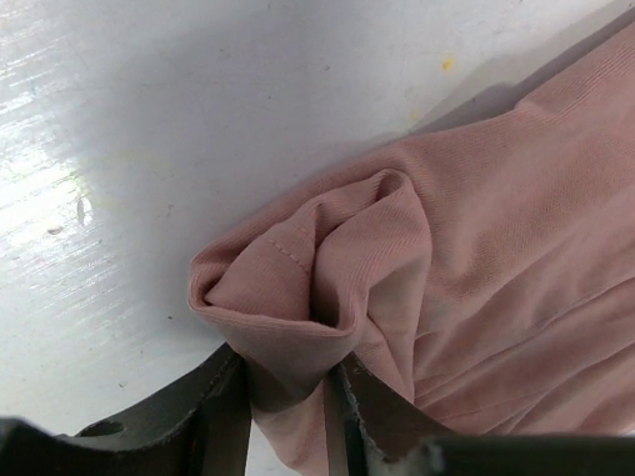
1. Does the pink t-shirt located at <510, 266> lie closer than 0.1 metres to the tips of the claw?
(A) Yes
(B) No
A
